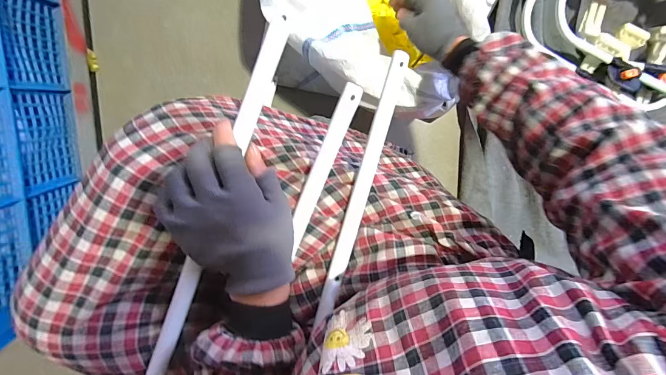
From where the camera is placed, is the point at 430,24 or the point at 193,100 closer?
the point at 193,100

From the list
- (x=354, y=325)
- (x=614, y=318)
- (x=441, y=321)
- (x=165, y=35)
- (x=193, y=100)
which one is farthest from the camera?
(x=165, y=35)

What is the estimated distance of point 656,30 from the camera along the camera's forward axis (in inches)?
27.09

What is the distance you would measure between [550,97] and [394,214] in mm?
194

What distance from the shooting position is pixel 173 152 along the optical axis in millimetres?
324

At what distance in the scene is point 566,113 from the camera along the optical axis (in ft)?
1.028

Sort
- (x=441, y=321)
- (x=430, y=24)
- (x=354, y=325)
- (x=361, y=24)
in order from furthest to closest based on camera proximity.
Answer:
(x=361, y=24) > (x=430, y=24) > (x=354, y=325) > (x=441, y=321)

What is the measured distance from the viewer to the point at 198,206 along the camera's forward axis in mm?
283

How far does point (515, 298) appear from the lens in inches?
8.27

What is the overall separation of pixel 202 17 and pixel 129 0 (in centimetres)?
13.7

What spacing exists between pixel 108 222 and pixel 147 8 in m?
0.577

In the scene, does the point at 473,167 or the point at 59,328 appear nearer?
the point at 59,328

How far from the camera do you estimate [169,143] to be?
1.077 ft

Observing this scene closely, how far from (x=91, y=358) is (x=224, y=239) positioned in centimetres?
18.9

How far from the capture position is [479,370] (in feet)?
0.560

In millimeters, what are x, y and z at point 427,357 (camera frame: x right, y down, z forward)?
(57, 101, 205)

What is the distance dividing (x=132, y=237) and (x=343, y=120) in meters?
0.214

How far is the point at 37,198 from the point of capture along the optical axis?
0.600 metres

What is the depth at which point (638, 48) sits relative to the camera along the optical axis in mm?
695

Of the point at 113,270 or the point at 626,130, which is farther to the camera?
the point at 113,270

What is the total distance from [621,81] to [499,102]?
51.8 cm

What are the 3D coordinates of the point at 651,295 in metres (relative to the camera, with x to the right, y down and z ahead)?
(0.173, 0.059, 0.175)

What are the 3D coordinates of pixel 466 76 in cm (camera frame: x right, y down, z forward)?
(15.5, -12.8, 38.6)
